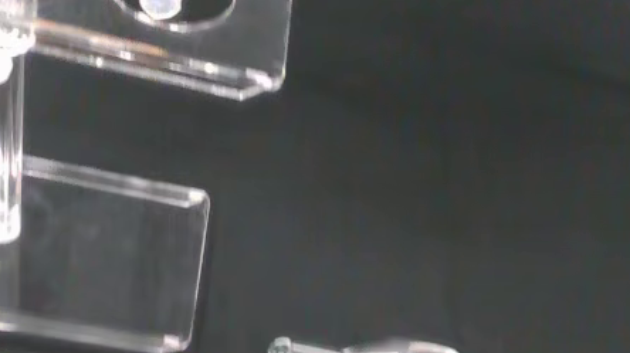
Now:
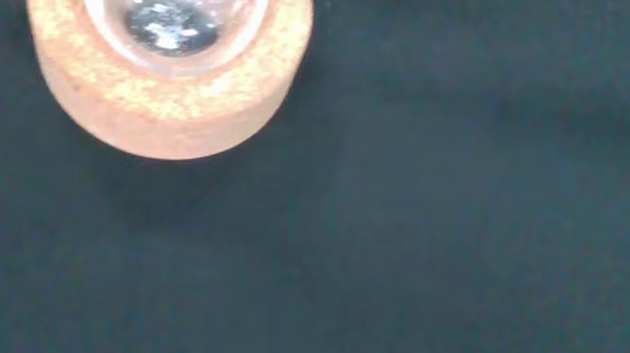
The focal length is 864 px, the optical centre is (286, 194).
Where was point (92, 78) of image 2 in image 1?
out of view
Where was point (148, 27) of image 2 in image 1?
out of view
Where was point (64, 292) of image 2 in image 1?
out of view
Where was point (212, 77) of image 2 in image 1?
out of view
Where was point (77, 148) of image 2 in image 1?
out of view
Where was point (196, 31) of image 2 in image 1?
out of view
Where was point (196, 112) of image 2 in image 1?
out of view
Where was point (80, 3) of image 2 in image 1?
out of view
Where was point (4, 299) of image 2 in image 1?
out of view
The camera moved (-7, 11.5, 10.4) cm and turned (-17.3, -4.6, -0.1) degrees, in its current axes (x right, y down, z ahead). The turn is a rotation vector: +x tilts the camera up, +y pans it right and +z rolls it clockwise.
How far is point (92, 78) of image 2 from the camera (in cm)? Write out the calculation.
Match in image 1: out of view, so can't triangulate
Depth by eye ≈ 22.7 cm
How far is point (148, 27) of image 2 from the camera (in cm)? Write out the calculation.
Match in image 1: out of view, so can't triangulate
Depth by eye ≈ 22.8 cm
